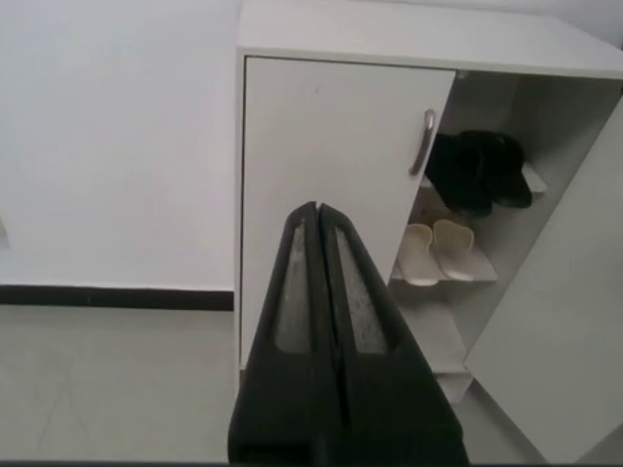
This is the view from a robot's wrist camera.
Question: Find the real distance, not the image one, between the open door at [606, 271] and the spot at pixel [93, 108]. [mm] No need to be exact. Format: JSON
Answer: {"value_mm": 712}

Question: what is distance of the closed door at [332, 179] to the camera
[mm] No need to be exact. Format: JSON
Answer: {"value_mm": 483}

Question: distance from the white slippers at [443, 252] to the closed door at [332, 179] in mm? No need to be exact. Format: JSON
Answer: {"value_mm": 318}

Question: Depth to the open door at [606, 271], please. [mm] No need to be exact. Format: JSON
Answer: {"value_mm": 531}

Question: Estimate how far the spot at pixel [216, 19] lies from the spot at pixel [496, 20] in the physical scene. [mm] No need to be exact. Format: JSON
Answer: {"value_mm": 356}

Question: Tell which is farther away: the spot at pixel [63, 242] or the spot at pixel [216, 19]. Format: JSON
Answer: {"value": "spot at pixel [63, 242]"}

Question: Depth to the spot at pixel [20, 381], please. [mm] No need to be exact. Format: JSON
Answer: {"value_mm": 762}

